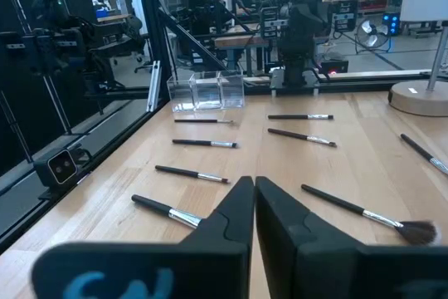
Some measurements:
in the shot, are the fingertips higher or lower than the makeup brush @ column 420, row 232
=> higher
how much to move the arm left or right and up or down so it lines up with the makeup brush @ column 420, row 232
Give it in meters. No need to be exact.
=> right 0.19, then down 0.12
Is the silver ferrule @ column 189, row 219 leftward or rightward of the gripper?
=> left
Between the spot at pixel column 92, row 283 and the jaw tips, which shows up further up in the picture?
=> the jaw tips
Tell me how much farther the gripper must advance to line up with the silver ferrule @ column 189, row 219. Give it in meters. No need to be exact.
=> 0.18
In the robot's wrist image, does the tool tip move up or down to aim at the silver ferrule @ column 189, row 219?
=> down
